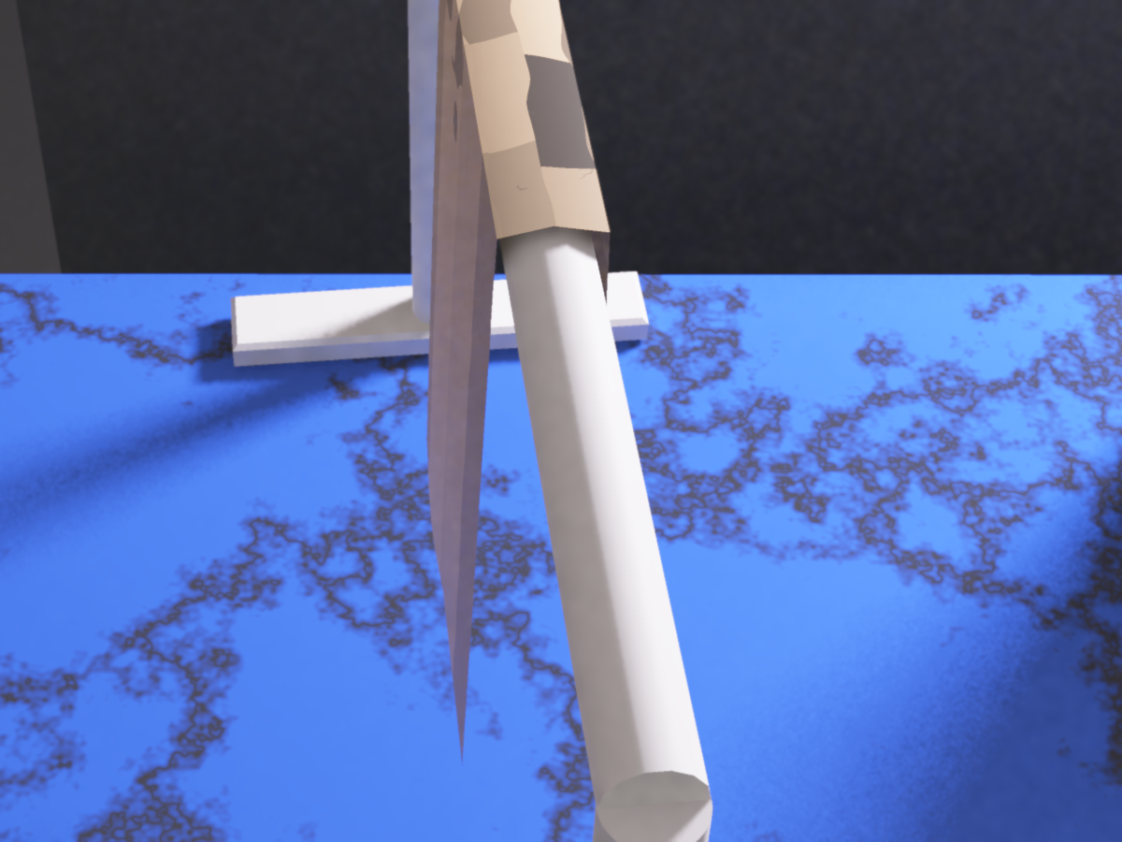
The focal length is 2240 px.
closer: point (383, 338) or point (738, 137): Point (383, 338)
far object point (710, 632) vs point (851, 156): Point (851, 156)
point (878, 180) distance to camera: 1091 mm
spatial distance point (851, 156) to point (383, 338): 319 mm
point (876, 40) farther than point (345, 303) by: 162 mm
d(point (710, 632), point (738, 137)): 359 mm
